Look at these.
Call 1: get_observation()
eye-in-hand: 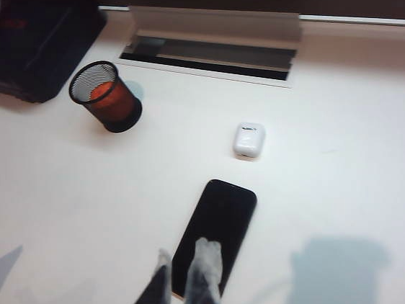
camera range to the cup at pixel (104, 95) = 53.6 centimetres
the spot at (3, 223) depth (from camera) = 59.7 centimetres
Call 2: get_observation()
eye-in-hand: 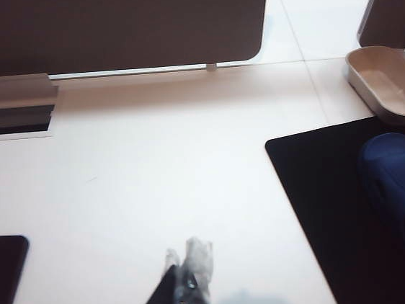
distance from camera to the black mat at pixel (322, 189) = 51.8 centimetres
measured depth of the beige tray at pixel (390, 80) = 65.1 centimetres
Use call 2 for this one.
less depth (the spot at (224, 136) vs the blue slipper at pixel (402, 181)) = the blue slipper at pixel (402, 181)
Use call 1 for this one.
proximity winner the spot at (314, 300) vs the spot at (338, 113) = the spot at (314, 300)
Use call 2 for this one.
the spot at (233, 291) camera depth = 43.8 centimetres
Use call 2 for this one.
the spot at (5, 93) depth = 66.1 centimetres
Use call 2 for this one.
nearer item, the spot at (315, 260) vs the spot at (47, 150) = the spot at (315, 260)
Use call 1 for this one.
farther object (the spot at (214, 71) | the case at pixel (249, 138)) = the spot at (214, 71)
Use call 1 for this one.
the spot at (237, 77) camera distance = 59.3 centimetres
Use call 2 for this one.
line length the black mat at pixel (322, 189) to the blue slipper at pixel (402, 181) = 11.0 centimetres
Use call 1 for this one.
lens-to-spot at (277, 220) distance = 45.0 centimetres
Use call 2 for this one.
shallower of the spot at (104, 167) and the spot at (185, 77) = the spot at (104, 167)
